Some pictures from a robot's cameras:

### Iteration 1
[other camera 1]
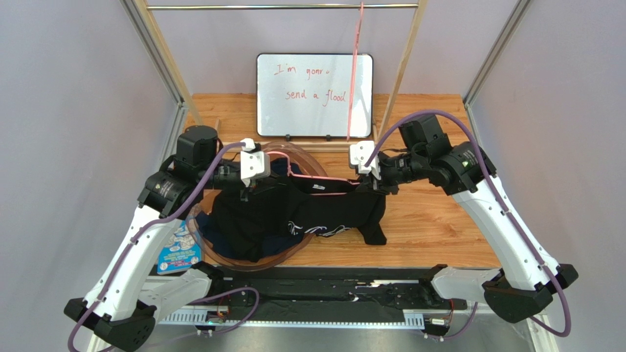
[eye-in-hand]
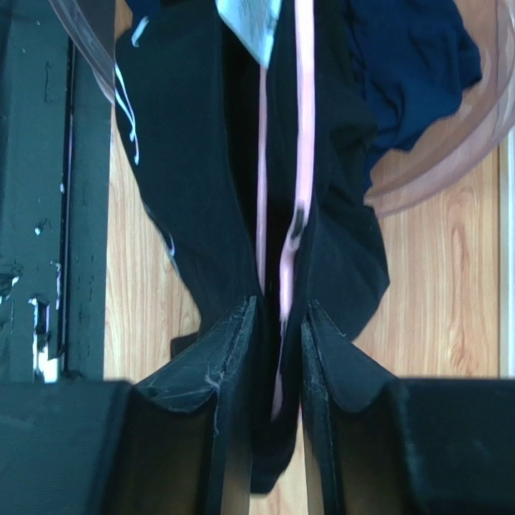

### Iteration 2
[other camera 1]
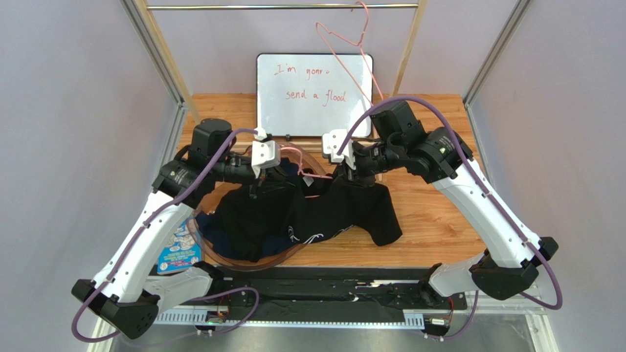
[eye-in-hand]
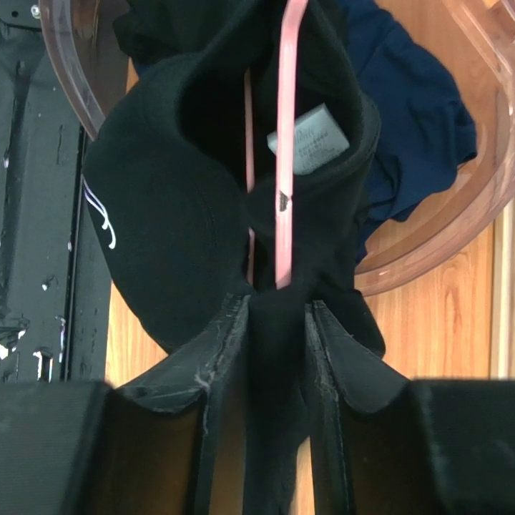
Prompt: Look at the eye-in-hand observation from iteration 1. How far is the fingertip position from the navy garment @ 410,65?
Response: Roughly 378 millimeters.

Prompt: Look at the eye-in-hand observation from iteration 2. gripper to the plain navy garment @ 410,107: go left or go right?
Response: Right.

